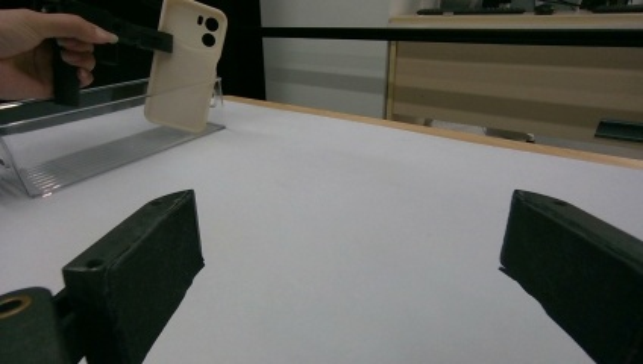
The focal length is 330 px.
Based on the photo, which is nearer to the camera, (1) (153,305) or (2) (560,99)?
(1) (153,305)

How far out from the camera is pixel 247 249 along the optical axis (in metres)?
0.24

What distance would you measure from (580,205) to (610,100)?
3.846 feet

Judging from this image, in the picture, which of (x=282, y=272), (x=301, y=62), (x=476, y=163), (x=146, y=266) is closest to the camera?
(x=146, y=266)

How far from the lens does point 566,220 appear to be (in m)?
0.08

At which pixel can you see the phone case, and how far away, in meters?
(184, 64), 0.435 meters

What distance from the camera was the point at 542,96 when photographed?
1226 millimetres

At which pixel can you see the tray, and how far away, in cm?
[97,163], 35.9 cm

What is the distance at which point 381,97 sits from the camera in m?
1.55

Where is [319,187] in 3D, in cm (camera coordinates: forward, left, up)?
(32.8, 0.2, -0.6)

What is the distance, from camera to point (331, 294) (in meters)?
0.20

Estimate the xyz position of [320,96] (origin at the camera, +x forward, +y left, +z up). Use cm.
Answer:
(173.6, 0.1, 44.9)

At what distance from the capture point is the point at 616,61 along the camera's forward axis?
106.8 cm

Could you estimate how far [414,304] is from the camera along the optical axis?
197mm

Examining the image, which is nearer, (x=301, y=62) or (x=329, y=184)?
(x=329, y=184)

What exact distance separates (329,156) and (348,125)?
0.12 m

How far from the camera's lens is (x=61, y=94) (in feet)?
1.20

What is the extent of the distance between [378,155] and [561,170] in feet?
0.63

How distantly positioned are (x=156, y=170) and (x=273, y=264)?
0.709 feet
